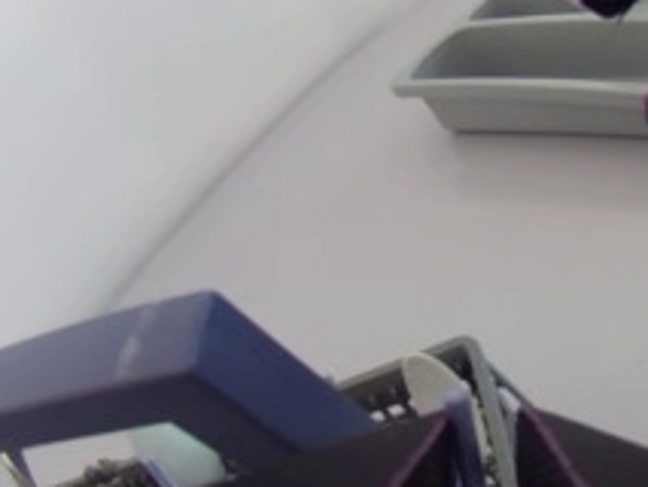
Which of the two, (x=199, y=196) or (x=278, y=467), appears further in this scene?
(x=199, y=196)

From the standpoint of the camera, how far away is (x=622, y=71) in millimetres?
445

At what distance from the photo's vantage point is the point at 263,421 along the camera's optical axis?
91mm

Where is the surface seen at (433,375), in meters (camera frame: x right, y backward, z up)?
(0.029, -0.181, -0.036)

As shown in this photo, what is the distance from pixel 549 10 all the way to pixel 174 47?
40.1cm

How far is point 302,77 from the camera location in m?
0.826

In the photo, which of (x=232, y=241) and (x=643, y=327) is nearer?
(x=643, y=327)

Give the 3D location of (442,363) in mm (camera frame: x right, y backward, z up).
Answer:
(32, -187, -33)

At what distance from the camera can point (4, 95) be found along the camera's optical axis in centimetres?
62.0

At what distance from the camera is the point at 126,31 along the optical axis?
690mm

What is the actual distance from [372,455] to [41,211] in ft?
2.122

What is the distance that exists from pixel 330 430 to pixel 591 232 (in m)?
0.303

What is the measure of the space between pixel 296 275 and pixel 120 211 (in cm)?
27.9

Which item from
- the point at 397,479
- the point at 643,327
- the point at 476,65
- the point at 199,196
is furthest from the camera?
the point at 199,196

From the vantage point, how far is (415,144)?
1.829 feet

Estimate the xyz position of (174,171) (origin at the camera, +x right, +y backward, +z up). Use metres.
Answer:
(-0.164, -0.739, 0.076)

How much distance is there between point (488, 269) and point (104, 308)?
0.453 metres

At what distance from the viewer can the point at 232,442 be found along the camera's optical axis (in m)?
0.093

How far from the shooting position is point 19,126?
2.079ft

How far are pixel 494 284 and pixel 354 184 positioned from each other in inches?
8.29

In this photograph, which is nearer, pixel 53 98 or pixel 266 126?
pixel 53 98

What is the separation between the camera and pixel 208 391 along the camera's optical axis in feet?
0.288

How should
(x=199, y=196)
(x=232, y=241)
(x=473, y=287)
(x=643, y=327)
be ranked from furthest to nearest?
1. (x=199, y=196)
2. (x=232, y=241)
3. (x=473, y=287)
4. (x=643, y=327)
